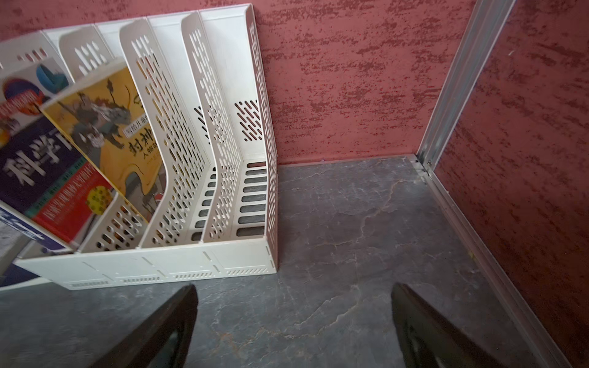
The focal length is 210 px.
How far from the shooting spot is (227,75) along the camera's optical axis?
0.36 meters

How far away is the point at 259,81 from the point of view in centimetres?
29.9

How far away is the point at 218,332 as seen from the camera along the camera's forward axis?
26.6 centimetres

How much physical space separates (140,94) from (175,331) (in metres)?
0.30

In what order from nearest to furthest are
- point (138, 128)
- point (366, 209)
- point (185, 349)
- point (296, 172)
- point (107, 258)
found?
point (185, 349) → point (107, 258) → point (138, 128) → point (366, 209) → point (296, 172)

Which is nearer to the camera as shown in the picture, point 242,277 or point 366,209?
point 242,277

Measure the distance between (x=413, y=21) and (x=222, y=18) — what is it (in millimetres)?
294

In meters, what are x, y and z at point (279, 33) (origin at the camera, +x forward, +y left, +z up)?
(0.327, 0.018, 0.217)

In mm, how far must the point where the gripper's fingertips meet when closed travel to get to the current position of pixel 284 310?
214

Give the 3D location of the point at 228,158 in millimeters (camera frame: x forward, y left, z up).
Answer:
(372, 113, 37)

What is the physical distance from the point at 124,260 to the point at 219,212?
0.415 ft

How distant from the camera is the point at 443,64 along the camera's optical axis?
366mm

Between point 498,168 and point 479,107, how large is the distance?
10.2 cm

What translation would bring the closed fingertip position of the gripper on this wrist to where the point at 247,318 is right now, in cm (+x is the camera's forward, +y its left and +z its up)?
(17.9, 5.9, -12.1)

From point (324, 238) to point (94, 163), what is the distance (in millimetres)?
327

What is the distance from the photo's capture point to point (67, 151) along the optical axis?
0.952ft

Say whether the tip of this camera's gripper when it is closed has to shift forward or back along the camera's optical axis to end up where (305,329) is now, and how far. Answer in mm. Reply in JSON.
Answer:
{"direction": "forward", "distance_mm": 165}

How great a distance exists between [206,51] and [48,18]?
0.24 meters

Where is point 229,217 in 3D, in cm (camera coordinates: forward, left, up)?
(35.9, 10.7, -6.1)

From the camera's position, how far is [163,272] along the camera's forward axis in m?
0.29

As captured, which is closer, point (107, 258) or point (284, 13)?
point (107, 258)

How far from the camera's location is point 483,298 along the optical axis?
0.27 m

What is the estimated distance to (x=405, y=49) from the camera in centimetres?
34.9

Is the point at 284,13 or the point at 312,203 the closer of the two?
the point at 284,13

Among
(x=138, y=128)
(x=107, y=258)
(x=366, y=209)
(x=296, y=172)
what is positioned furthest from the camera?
(x=296, y=172)

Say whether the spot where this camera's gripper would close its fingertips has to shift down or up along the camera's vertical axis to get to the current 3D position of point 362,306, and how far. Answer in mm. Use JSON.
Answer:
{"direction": "down", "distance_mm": 105}

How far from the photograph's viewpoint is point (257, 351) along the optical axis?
250 millimetres
